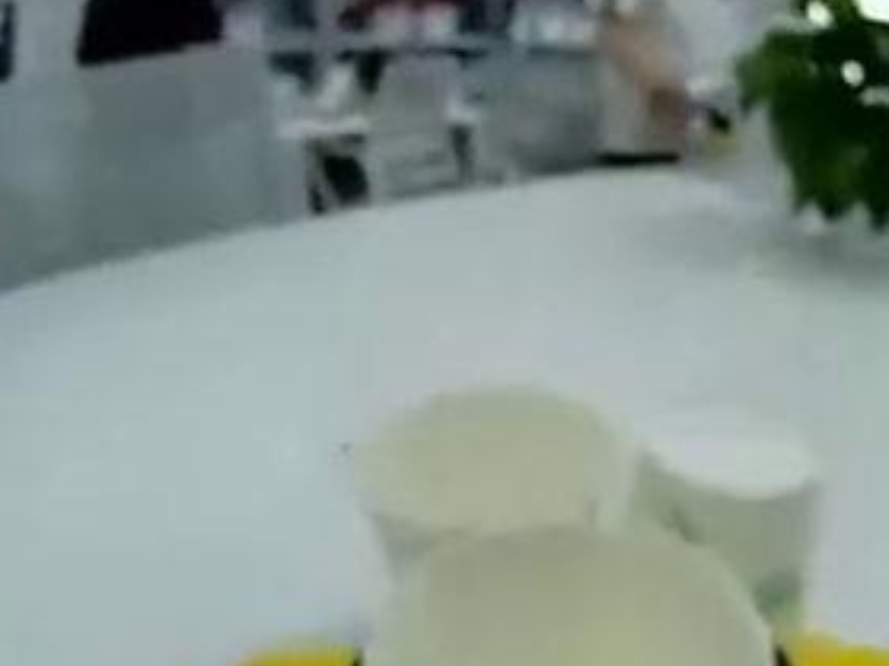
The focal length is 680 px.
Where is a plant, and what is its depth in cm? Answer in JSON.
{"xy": [881, 106], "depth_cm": 54.0}
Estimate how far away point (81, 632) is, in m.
0.205
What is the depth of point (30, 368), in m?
0.434
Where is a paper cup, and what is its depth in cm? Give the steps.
Pixel: (476, 463)
Edge pixels: (365, 501), (611, 432)
Span in the image = sqrt((611 - 365)^2 + (501 - 432)^2) = 255 px
Physical span: about 7.1 cm
Depth = focal length * physical span / span in the image = 680 * 7.1 / 255 = 18.9 cm
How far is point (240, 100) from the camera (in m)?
0.804
